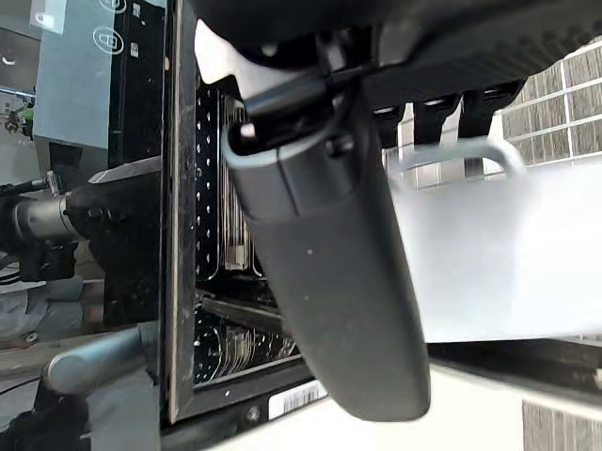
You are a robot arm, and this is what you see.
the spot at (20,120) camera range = 5.7 in
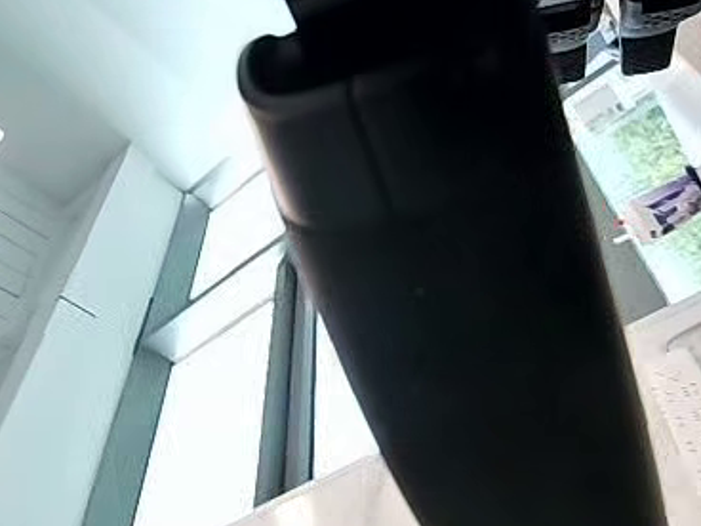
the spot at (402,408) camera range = 2.2 in
